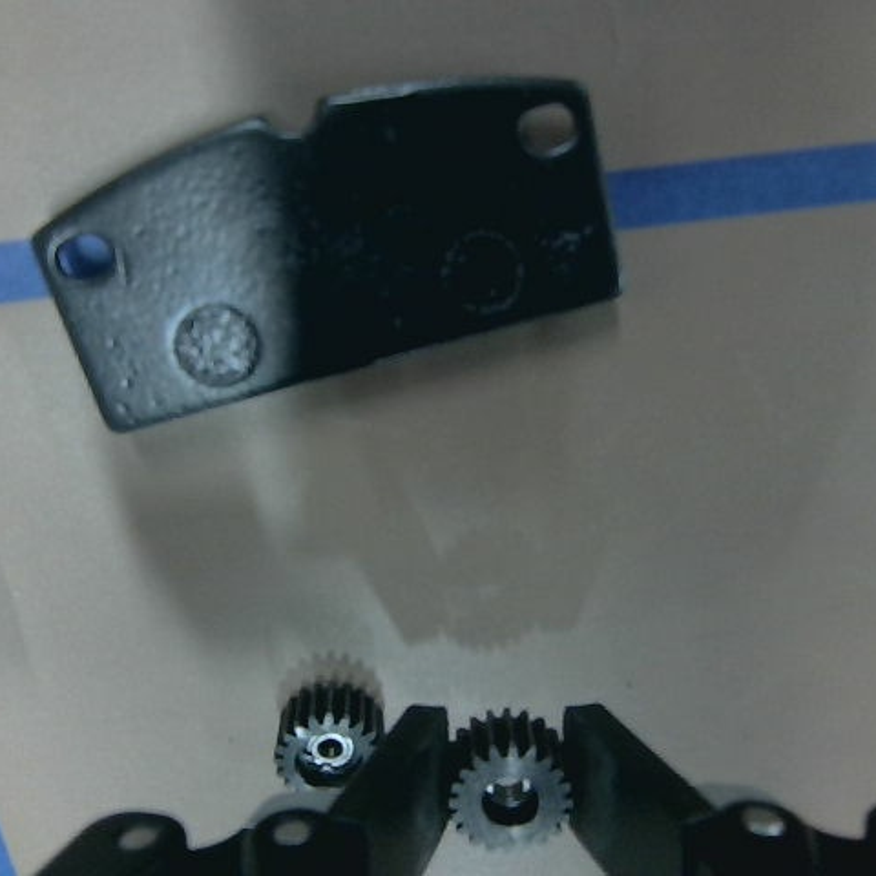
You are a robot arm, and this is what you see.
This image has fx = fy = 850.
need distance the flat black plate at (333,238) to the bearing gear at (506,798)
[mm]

98mm.

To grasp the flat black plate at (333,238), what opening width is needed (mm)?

38mm.

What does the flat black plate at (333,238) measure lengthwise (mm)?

91mm.

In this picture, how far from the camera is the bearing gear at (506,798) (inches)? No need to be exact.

6in.

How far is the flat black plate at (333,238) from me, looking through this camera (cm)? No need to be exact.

14cm.

